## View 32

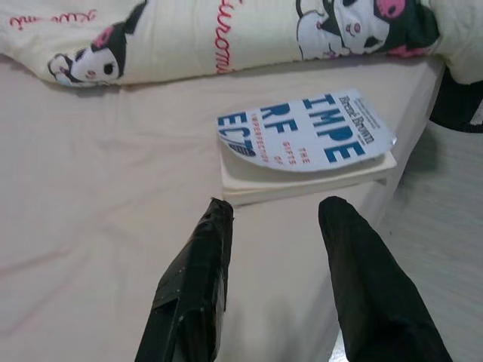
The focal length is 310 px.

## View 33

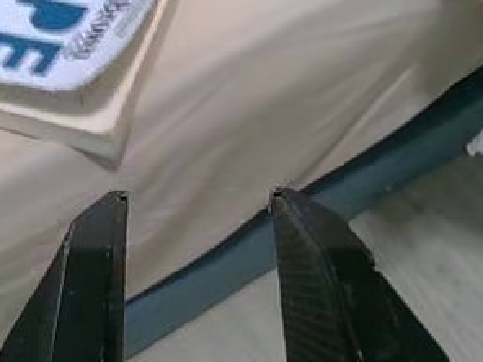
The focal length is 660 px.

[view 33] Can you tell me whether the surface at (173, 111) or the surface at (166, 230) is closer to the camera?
the surface at (173, 111)
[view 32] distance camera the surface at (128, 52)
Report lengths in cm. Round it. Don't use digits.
forty-seven centimetres
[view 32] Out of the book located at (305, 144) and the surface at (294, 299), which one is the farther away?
the book located at (305, 144)
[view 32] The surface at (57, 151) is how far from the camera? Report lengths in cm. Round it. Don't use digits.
forty-eight centimetres
